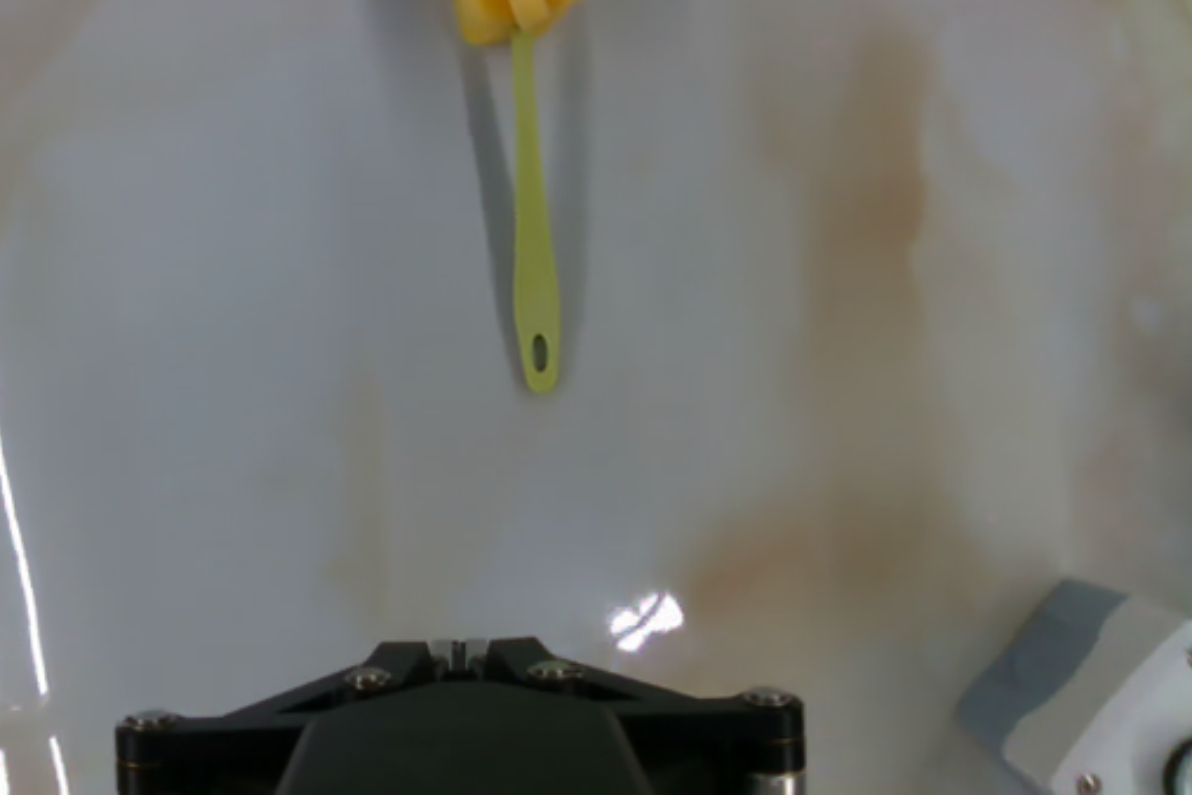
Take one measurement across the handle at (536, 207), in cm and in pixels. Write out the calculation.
Real size ≈ 11.3 cm
Opposite edges: (536, 92), (536, 391)
Size in the image = 391 − 92 = 299 px
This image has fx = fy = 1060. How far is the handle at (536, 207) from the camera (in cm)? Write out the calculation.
Depth = focal length × real size ÷ size in the image = 1060 × 11.3 ÷ 299 = 40.1 cm
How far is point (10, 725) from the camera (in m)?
0.41
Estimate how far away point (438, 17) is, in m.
0.40
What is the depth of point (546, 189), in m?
0.40
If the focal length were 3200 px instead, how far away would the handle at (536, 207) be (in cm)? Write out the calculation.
Depth = focal length × real size ÷ size in the image = 3200 × 11.3 ÷ 299 = 120.9 cm
